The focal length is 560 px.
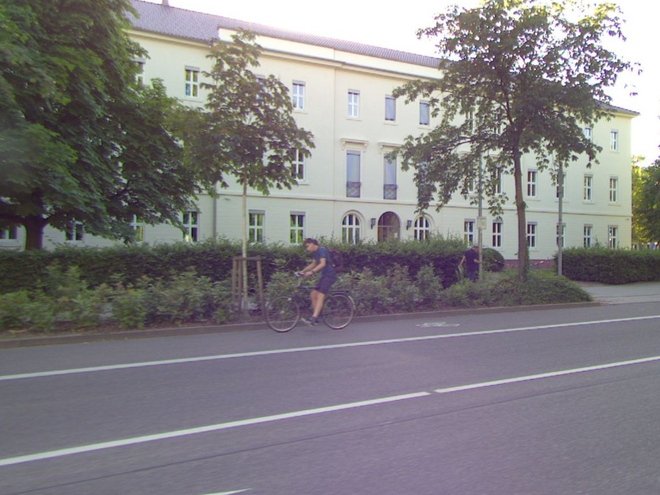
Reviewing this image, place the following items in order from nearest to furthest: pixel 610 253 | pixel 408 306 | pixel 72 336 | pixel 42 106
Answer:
1. pixel 72 336
2. pixel 408 306
3. pixel 42 106
4. pixel 610 253

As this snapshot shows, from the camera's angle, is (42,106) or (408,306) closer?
(408,306)

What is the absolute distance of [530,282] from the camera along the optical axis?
1620cm

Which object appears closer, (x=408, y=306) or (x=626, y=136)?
(x=408, y=306)

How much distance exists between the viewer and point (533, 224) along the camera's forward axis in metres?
44.1

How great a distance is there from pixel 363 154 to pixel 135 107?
750 inches

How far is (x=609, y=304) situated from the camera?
14831mm

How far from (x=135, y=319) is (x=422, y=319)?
5.70 meters

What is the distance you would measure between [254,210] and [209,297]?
22.3 meters

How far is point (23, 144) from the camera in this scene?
1513 cm

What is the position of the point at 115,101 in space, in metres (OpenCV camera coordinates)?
(-7.72, -5.07, 20.92)

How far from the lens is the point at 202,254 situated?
56.8ft

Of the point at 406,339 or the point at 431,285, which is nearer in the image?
the point at 406,339

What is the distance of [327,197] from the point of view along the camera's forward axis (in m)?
36.5

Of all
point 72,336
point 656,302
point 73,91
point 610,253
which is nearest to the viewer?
point 72,336

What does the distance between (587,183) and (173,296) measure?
141 ft

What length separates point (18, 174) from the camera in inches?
603

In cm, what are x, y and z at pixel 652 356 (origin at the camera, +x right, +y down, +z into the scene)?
(429, 139, 718)

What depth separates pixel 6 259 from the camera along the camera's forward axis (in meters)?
15.1

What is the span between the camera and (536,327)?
1012cm

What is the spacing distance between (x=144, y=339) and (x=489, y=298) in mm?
9310

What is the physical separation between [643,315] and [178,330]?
982 cm

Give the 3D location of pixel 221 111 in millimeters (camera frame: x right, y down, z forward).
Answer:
(-2198, -2675, 11663)
